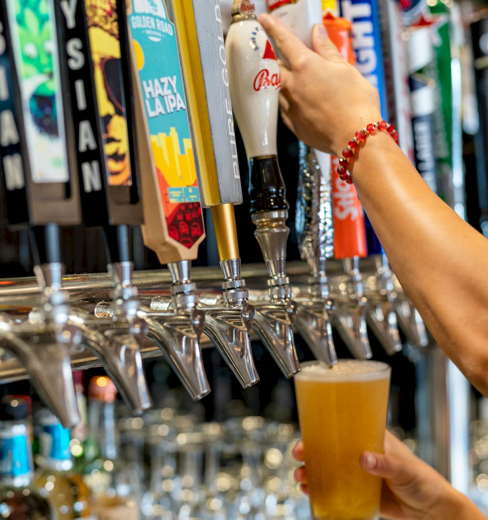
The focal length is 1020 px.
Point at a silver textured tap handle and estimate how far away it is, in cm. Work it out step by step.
Pixel: (315, 209)
Edge pixels: (311, 149), (317, 275)
Apparent size = √((317 − 311)² + (275 − 149)²) = 126 px
Physical size ≈ 12.4 cm
Distance = focal length × physical size / apparent size = 1020 × 12.4 / 126 = 100.4 cm
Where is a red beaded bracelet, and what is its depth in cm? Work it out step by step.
Pixel: (356, 144)
Edge pixels: (337, 173), (386, 122)
Apparent size = √((386 − 337)² + (173 − 122)²) = 71 px
Physical size ≈ 6.2 cm
Distance = focal length × physical size / apparent size = 1020 × 6.2 / 71 = 89.1 cm
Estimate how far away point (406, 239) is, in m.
0.84
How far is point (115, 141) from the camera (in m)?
0.76
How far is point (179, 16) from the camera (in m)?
0.84
